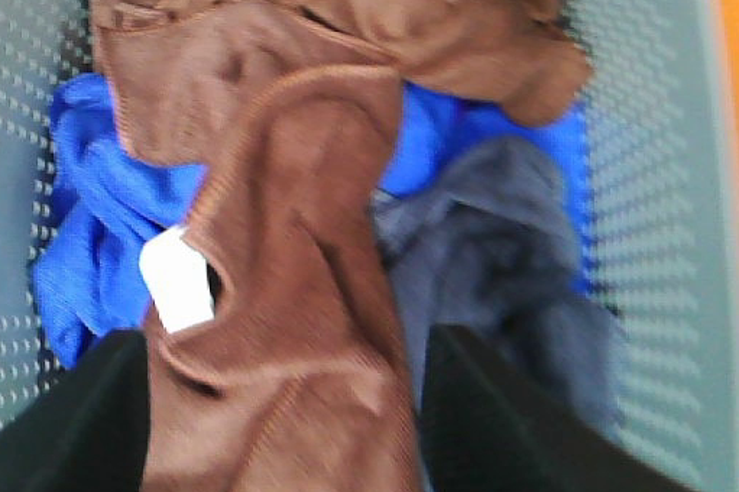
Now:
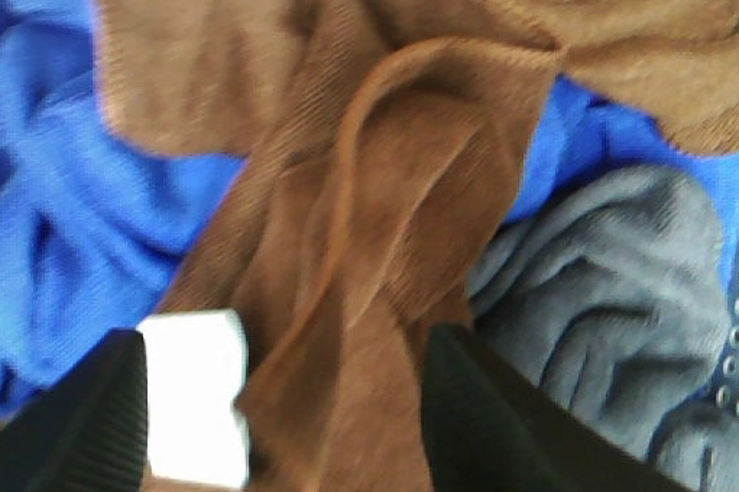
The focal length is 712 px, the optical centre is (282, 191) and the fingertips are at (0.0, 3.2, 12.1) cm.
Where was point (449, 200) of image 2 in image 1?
[339, 163]
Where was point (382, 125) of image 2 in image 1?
[283, 121]
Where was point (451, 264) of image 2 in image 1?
[348, 202]
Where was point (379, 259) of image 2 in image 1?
[291, 199]
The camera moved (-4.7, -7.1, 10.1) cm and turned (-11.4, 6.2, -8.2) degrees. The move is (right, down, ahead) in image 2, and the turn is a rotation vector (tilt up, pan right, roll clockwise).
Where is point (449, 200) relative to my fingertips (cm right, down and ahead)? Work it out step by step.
Match in image 1: (339, 163)
Lens distortion: small
Without the rotation = (339, 163) rotated by (11.4, -6.2, 8.2) degrees = (276, 22)
Disparity in y = 22 − 200 = -178 px
Pixels from centre = 22 − 191 = -169 px
Depth = (focal length × move down − pixels from centre × move ahead) ÷ disparity = (712 × (-7.1) − (-169) × 10.1) ÷ (-178) = (-5055.2 − (-1706.9)) ÷ (-178) = -3348.3 ÷ (-178) = 18.8 cm
Right of the camera = (x − centre x) × depth ÷ focal length = (449 − 282) × 18.8 ÷ 712 = 4.4 cm
Down from the camera = (y − centre y) × depth ÷ focal length = (200 − 191) × 18.8 ÷ 712 = 0.2 cm
Offset = (right, down, depth) − fingertips = (4.4, 0.2, 18.8) − (0.0, 3.2, 12.1) = (4.4, -3.0, 6.7) cm
Between the fingers? no
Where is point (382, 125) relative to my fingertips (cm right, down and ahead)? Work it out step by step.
Match in image 1: (283, 121)
Lens distortion: small
Without the rotation = (283, 121) rotated by (11.4, -6.2, 8.2) degrees = (225, -32)
Disparity in x = 225 − 382 = -157 px
Pixels from centre = 225 − 282 = -57 px
Depth = (focal length × move right − pixels from centre × move ahead) ÷ disparity = (712 × (-4.7) − (-57) × 10.1) ÷ (-157) = (-3346.4 − (-575.7)) ÷ (-157) = -2770.7 ÷ (-157) = 17.6 cm
Right of the camera = (x − centre x) × depth ÷ focal length = (382 − 282) × 17.6 ÷ 712 = 2.5 cm
Down from the camera = (y − centre y) × depth ÷ focal length = (125 − 191) × 17.6 ÷ 712 = -1.6 cm
Offset = (right, down, depth) − fingertips = (2.5, -1.6, 17.6) − (0.0, 3.2, 12.1) = (2.5, -4.8, 5.5) cm
Between the fingers? no
